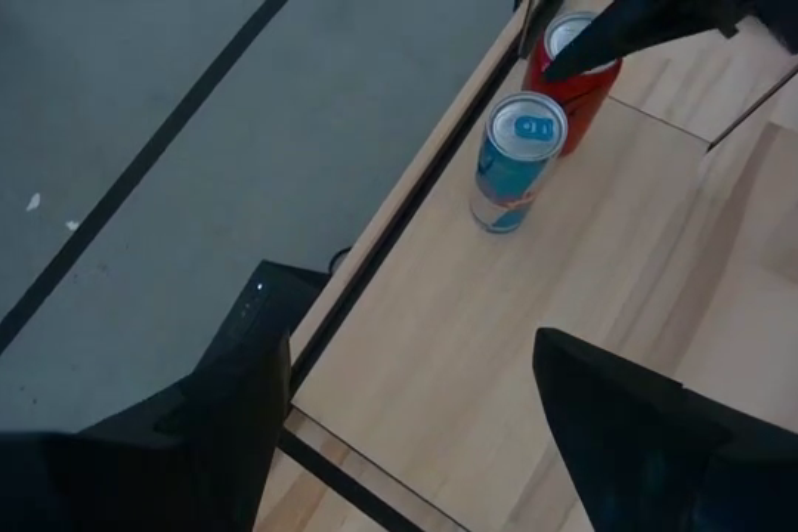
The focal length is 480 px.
Q1. The red can at (580, 93) is how far from the camera? (Unit: centimetres) Round it.
A1. 35cm

Q2. What lateral correction lines the TCP up with the red can at (580, 93)? (Unit: centimetres) Round it.
A2. right 13cm

Q3. Should the arm shift up or down, in the image from its camera, to be aimed at the red can at (580, 93)?
A3. up

